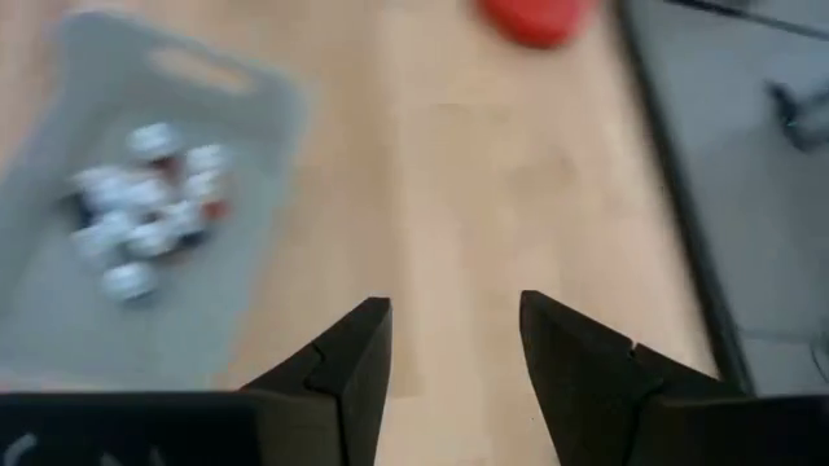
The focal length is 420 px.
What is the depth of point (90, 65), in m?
0.251
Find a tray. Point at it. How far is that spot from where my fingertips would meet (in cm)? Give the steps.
Where the fingertips would meet: at (456, 307), depth ~ 10.9 cm
Tray: at (91, 342), depth ~ 24.4 cm
Ahead = object depth - fingertip depth = 24.4 - 10.9 = 13.5 cm
Right of the fingertips ~ -20.3 cm
Down from the fingertips ~ 4.4 cm
Straight-line distance = sqrt(ahead**2 + right**2 + down**2) = sqrt(13.5**2 + (-20.3)**2 + 4.4**2) = 24.8 cm
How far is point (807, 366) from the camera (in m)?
1.648
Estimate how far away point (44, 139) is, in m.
0.226
